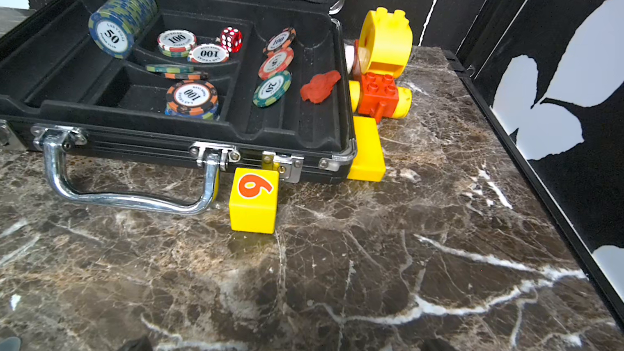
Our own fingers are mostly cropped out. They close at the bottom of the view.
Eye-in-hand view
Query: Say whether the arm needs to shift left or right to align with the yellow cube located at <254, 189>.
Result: With the gripper as reference, the yellow cube located at <254, 189> sits to the left.
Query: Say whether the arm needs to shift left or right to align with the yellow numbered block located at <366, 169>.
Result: With the gripper as reference, the yellow numbered block located at <366, 169> sits to the right.
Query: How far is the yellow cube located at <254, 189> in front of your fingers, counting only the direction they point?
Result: Only counting the approach direction, the yellow cube located at <254, 189> is forward of the fingertip plane by 85 mm.
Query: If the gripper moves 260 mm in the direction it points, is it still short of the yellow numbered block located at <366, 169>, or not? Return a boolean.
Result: false
